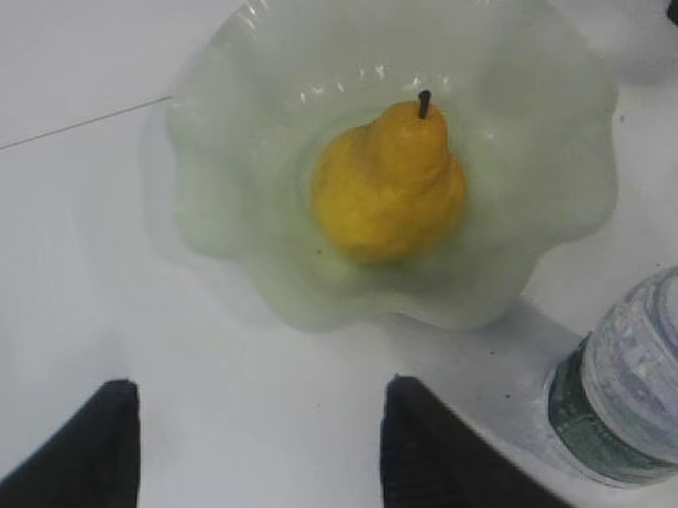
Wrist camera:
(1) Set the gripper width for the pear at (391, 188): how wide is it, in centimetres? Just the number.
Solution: 7.4
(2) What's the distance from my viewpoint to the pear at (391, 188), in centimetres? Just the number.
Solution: 30.6
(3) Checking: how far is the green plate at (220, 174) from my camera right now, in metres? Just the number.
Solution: 0.367
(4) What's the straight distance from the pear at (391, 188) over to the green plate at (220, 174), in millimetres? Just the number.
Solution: 101
